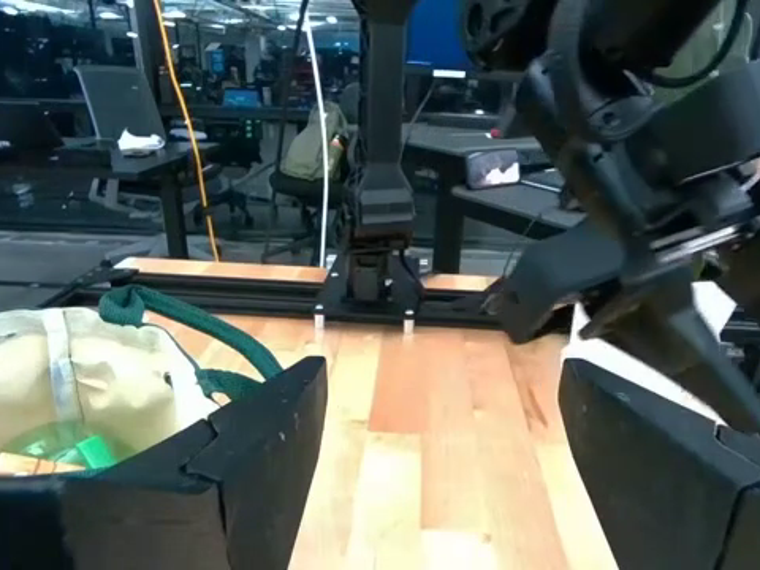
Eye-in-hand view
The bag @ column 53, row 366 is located 0.265 metres from the end effector's fingertips.
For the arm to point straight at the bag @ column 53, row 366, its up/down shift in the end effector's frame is 0.081 metres down.
